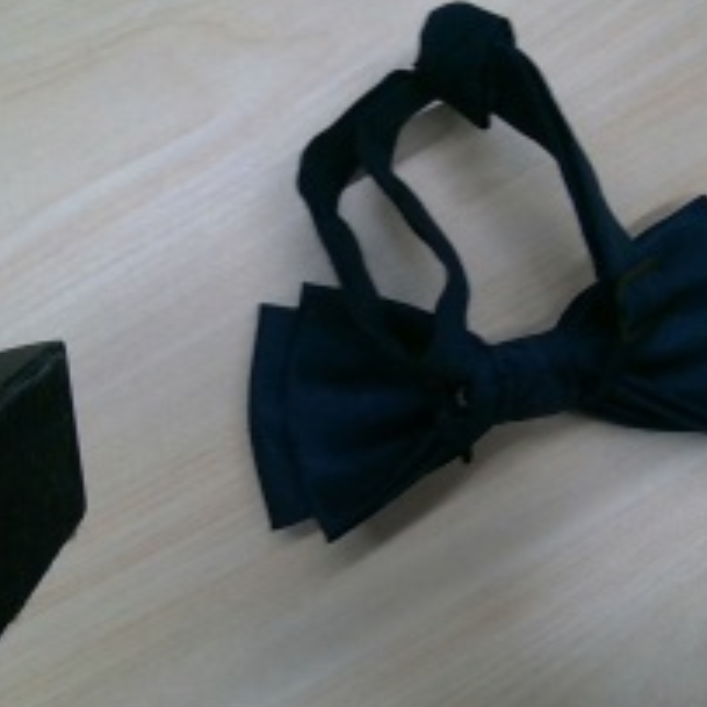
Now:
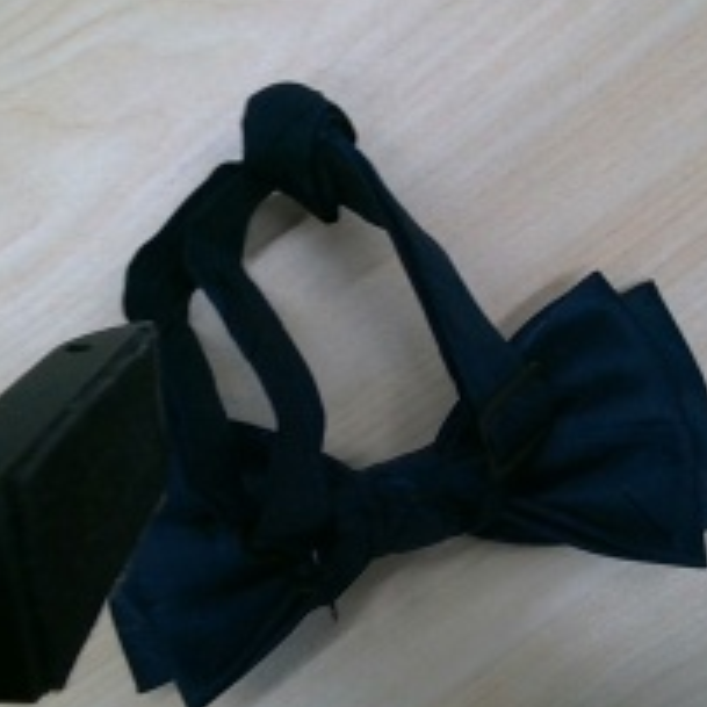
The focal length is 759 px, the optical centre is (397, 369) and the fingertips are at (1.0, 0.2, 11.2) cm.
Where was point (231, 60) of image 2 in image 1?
out of view
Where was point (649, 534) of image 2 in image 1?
out of view
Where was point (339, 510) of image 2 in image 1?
[477, 373]
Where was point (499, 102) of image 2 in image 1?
[624, 50]
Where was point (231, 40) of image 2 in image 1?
out of view
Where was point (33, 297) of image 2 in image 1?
[199, 183]
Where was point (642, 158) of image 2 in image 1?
out of view
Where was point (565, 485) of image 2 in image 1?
[667, 373]
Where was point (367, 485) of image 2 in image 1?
[501, 356]
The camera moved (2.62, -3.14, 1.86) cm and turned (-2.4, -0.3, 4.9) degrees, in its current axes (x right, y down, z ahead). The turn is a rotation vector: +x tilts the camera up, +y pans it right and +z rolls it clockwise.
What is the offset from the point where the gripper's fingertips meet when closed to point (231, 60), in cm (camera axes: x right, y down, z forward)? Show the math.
Same point in image 1: out of view, so can't triangulate
Depth ~ 15.5 cm
Right of the camera = (x - centre x) * depth / focal length = (231 - 397) * 15.5 / 759 = -3.4 cm
Down from the camera = (y - centre y) * depth / focal length = (60 - 369) * 15.5 / 759 = -6.3 cm
Offset = (right, down, depth) - fingertips = (-3.4, -6.3, 15.5) - (1.0, 0.2, 11.2) = (-4.4, -6.5, 4.3) cm
Between the fingers? no
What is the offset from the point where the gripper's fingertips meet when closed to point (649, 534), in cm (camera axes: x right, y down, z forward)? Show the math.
Same point in image 1: out of view, so can't triangulate
Depth ~ 13.6 cm
Right of the camera = (x - centre x) * depth / focal length = (649 - 397) * 13.6 / 759 = 4.5 cm
Down from the camera = (y - centre y) * depth / focal length = (534 - 369) * 13.6 / 759 = 3.0 cm
Offset = (right, down, depth) - fingertips = (4.5, 3.0, 13.6) - (1.0, 0.2, 11.2) = (3.5, 2.8, 2.4) cm
Between the fingers? no
